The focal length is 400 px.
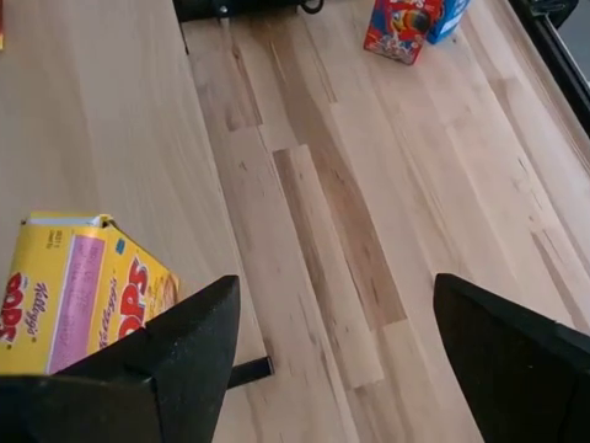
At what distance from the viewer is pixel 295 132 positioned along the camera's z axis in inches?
19.59

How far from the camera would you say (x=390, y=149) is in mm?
496

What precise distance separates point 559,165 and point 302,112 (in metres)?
0.335

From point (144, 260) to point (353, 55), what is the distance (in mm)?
440

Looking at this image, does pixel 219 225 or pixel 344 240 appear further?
pixel 344 240

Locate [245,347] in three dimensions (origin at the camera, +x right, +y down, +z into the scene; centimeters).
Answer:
(-3.3, 8.4, 26.7)

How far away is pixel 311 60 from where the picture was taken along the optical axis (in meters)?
0.535

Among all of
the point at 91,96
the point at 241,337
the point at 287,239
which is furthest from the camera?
the point at 287,239

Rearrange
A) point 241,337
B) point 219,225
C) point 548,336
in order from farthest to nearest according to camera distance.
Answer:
1. point 219,225
2. point 241,337
3. point 548,336

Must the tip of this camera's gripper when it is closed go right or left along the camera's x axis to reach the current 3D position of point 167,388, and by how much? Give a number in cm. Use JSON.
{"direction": "left", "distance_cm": 3.3}

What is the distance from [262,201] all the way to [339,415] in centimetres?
24.2

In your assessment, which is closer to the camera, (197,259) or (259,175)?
(197,259)

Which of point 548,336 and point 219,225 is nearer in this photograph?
point 548,336

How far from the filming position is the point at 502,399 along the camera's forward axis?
0.244 ft

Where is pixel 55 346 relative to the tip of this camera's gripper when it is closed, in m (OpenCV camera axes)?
(-0.100, 0.027, 0.037)

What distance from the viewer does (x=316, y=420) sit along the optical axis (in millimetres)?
391

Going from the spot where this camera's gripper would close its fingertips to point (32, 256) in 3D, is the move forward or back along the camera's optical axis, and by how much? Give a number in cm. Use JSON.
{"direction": "forward", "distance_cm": 4.5}

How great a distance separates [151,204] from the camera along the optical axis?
0.300 m

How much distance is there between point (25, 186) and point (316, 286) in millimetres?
280

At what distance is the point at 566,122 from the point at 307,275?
1.332 feet

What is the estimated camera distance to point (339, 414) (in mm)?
394

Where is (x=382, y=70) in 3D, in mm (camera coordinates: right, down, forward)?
(119, -203, 536)

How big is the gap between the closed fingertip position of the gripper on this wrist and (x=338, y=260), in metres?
0.340

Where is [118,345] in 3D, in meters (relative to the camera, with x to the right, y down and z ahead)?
(-0.030, 0.021, 0.068)

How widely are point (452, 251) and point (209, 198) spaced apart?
294 millimetres

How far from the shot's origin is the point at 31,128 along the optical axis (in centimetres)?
31.5

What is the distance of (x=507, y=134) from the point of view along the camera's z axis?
0.511 m
